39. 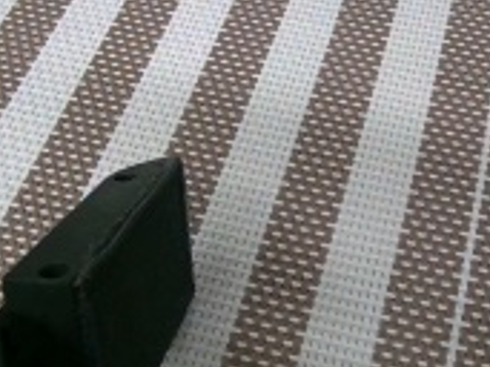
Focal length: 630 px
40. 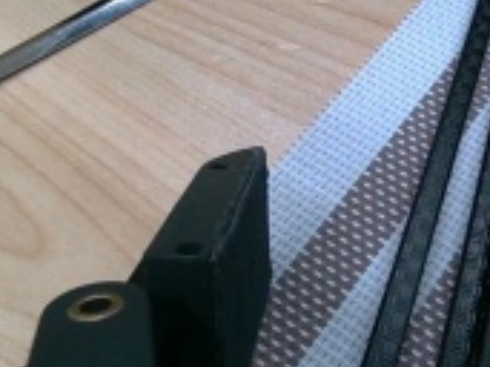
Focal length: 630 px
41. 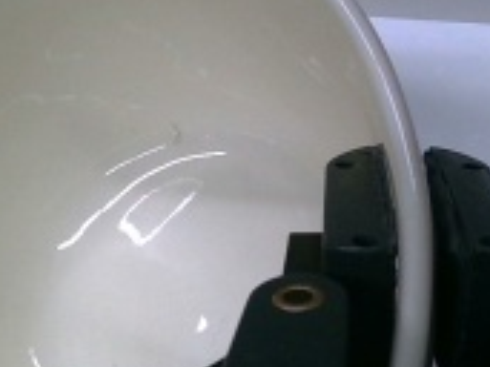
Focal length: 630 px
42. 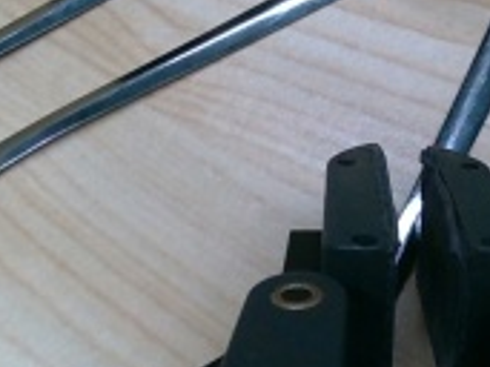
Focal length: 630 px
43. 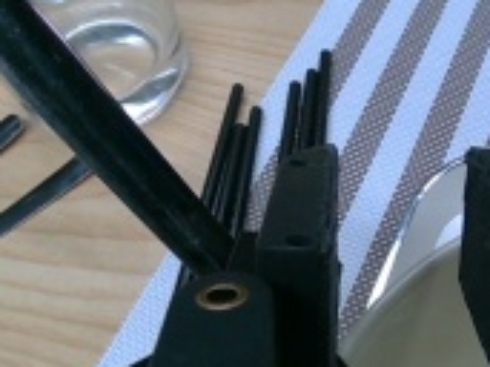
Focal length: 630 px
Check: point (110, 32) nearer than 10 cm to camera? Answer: No
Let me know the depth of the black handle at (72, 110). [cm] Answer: Roughly 9.2 cm
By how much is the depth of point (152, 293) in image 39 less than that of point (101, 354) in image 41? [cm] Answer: 10.1 cm
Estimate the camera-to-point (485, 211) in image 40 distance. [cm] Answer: Roughly 10.8 cm
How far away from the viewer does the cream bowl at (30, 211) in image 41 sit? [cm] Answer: Roughly 19.2 cm
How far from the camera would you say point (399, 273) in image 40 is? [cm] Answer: Roughly 10.5 cm
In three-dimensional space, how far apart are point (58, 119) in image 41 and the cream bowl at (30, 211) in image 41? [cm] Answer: Roughly 2.9 cm
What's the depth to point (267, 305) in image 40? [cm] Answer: Roughly 10.7 cm
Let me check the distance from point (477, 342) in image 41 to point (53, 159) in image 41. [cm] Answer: Roughly 14.5 cm
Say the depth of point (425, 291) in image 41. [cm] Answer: Roughly 7.7 cm
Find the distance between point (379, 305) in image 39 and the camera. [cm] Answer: Roughly 10.1 cm
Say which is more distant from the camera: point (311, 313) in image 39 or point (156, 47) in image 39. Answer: Point (156, 47) in image 39
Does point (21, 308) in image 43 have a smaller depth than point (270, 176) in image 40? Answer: No
